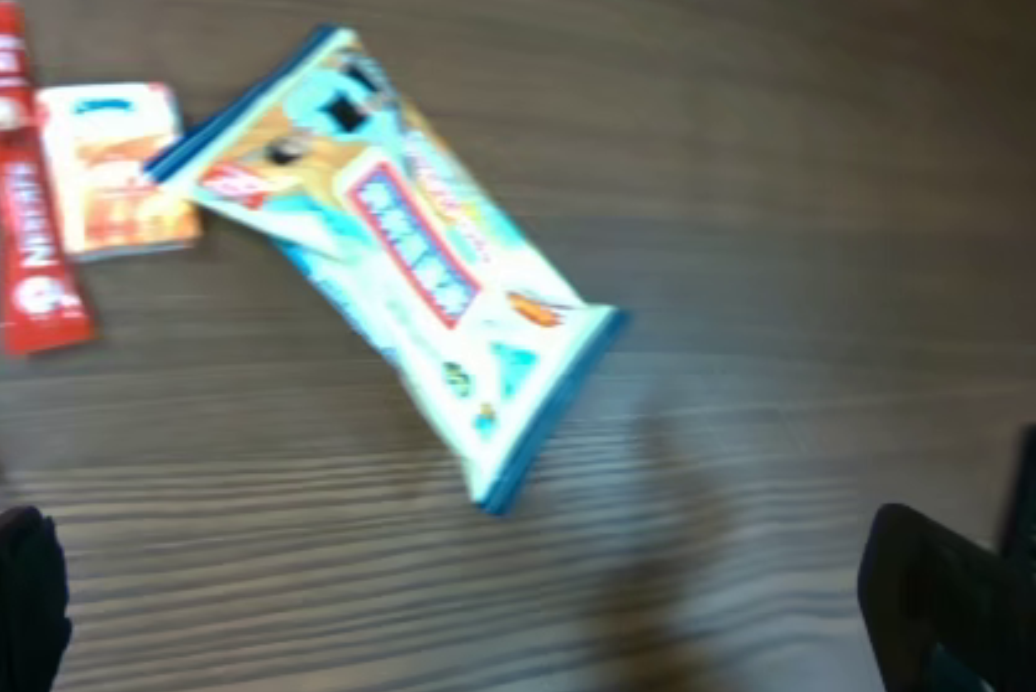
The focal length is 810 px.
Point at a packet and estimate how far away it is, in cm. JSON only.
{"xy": [320, 162], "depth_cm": 36.1}
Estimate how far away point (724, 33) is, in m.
0.56
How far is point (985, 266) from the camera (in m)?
0.64
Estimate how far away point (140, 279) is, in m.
0.37
